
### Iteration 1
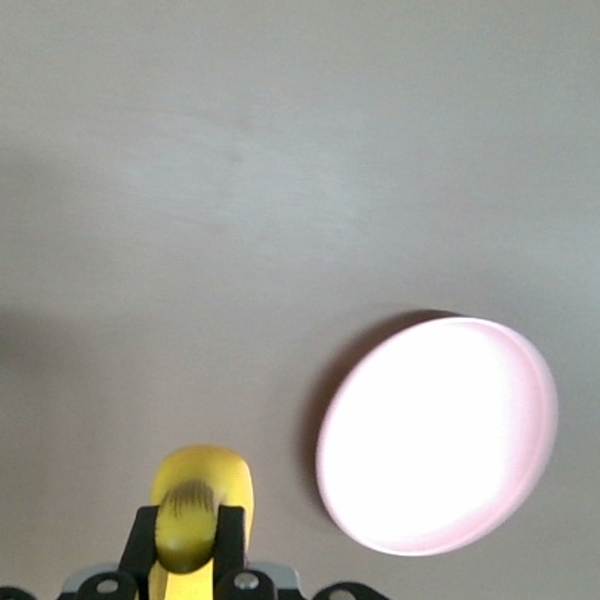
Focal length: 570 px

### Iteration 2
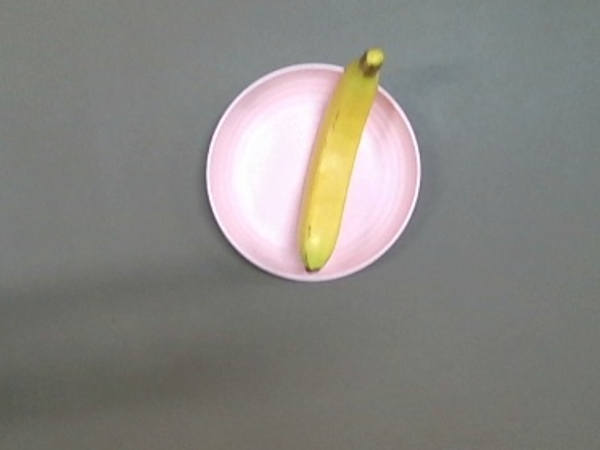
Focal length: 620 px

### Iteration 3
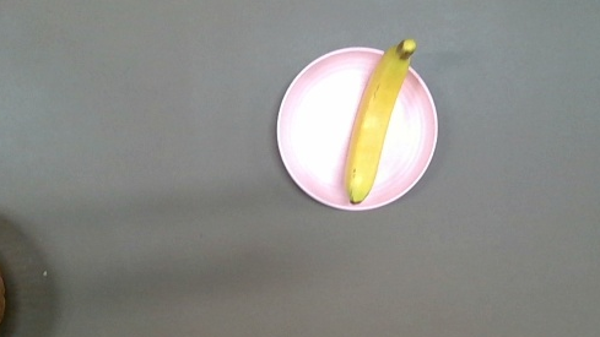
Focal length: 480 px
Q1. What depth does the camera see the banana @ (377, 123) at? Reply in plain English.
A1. About 55.6 centimeters.

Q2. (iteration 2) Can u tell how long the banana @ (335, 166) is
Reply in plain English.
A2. Roughly 18.1 centimeters at its longest.

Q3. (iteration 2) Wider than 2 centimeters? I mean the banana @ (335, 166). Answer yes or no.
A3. Yes.

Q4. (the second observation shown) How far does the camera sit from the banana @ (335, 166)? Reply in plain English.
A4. Looks like 54.7 centimeters.

